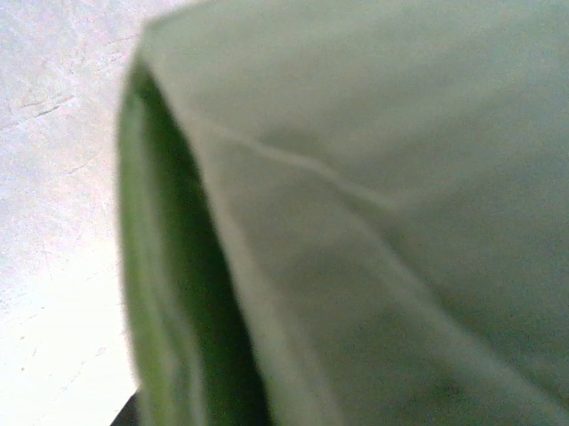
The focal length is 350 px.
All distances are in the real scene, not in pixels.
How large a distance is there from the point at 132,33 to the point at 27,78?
4.8 centimetres

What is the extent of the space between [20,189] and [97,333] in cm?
8.9

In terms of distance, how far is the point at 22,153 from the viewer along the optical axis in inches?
5.82

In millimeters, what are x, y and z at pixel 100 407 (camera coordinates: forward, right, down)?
(209, -108, 118)

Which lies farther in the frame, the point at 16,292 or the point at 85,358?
the point at 85,358

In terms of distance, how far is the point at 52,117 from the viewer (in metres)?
0.150

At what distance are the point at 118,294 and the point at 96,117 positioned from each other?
96 mm

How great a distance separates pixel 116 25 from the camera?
0.154 metres

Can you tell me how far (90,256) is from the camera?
0.179m

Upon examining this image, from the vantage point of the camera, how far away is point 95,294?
0.186 m

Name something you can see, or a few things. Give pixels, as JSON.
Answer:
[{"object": "paper box", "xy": [373, 222]}]

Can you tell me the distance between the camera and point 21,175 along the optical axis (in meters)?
0.150

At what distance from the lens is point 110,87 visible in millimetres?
161

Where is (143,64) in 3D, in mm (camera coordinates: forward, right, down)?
(168, -66, -73)

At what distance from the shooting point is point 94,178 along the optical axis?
0.168 meters

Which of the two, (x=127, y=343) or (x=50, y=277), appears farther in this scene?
(x=127, y=343)

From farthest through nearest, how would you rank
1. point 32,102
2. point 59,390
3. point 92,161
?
point 59,390 → point 92,161 → point 32,102

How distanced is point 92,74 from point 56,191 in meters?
0.056
